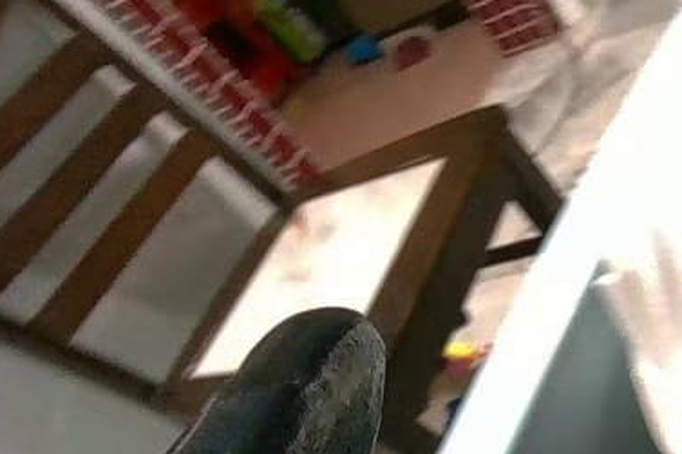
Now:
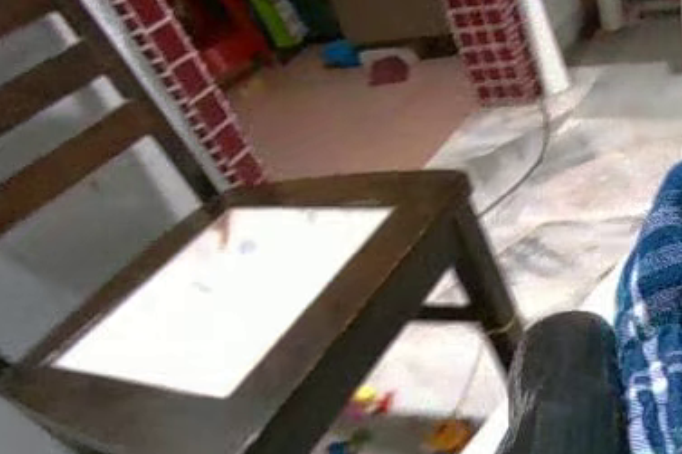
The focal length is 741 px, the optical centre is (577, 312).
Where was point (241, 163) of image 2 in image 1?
[300, 164]
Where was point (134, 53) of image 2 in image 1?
[180, 86]
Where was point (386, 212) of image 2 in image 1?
[439, 162]
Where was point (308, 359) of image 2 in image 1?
[403, 307]
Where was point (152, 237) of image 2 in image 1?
[240, 251]
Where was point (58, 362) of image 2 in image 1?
[194, 373]
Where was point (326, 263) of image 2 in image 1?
[397, 223]
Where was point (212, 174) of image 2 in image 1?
[276, 180]
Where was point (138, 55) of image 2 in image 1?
[183, 87]
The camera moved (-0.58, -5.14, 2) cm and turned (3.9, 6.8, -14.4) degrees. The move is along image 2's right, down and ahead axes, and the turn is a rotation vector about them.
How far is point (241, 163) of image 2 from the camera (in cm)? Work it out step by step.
In image 1: (300, 164)
Lens distortion: small
With the camera's turn undone = (300, 164) rotated by (-3.9, -6.8, 14.4) degrees = (242, 132)
Shift in y = 132 − 163 = -31 px
Pixels from centre = 132 − 312 = -180 px
Depth = (focal length × move down − pixels from centre × move ahead) / shift = (741 × (-5.14) − (-180) × 2) / (-31) = (-3808.74 − (-360)) / (-31) = -3448.74 / (-31) = 111.2 cm
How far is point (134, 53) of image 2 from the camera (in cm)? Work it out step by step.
In image 1: (180, 86)
Lens distortion: small
With the camera's turn undone = (180, 86) rotated by (-3.9, -6.8, 14.4) degrees = (139, 20)
Shift in y = 20 − 53 = -33 px
Pixels from centre = 20 − 312 = -292 px
Depth = (focal length × move down − pixels from centre × move ahead) / shift = (741 × (-5.14) − (-292) × 2) / (-33) = (-3808.74 − (-584)) / (-33) = -3224.74 / (-33) = 97.7 cm
